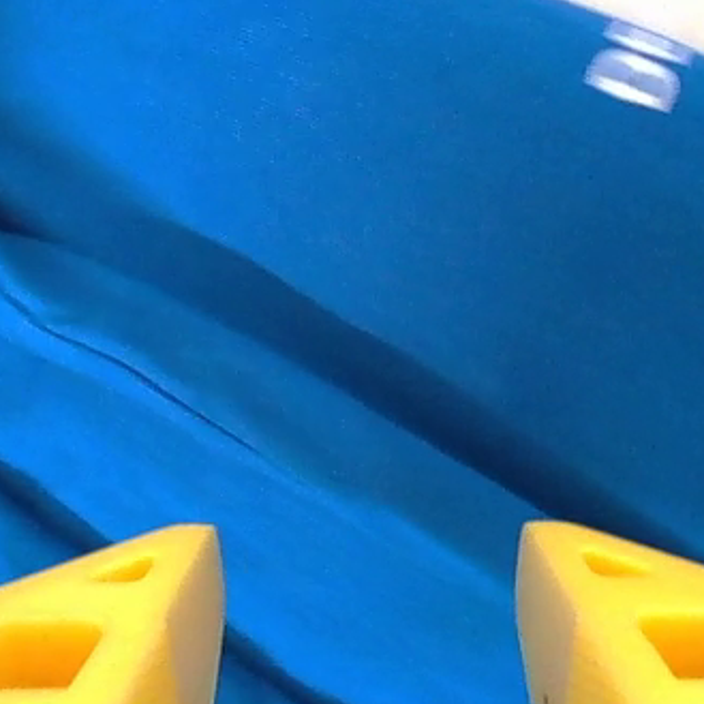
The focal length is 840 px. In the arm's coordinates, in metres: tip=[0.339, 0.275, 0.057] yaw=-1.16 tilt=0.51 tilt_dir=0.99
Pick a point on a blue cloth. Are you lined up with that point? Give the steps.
Blue cloth: pixel (133, 193)
Going straight down, the gripper lands at: (438, 472)
Error right in the picture ≈ -0.052 m
Error up in the picture ≈ 0.044 m
Picture right, in the arm's axes = (cos(yaw), sin(yaw)) = (cos(-1.16), sin(-1.16)) = (0.399, -0.917)
Picture up, in the arm's axes = (-sin(yaw), cos(yaw)) = (0.917, 0.399)
Move = error right × picture right + error up × picture up = -0.052 × (0.399, -0.917) + 0.044 × (0.917, 0.399) = (0.020, 0.065) m
New position = tip + move = (0.339, 0.275) + (0.020, 0.065) = (0.359, 0.340) m
Length of the move = √(0.020² + 0.065²) = 0.068 m
Lined up (within 0.02 m)? 0.068 ≥ 0.02, so no
